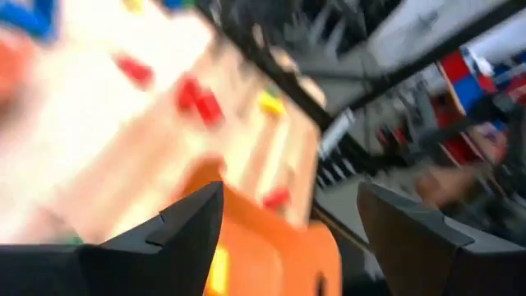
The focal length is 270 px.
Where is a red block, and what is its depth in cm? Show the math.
Position in the image: (207, 104)
Edge pixels: (199, 113), (218, 103)
Size in the image = sqrt((218 - 199)^2 + (113 - 103)^2) = 21 px
Actual size ≈ 4.1 cm
Distance from the camera = focal length * actual size / size in the image = 270 * 4.1 / 21 = 52.7 cm
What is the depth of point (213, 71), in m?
0.60
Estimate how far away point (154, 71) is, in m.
0.49
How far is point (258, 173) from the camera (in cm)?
55.6
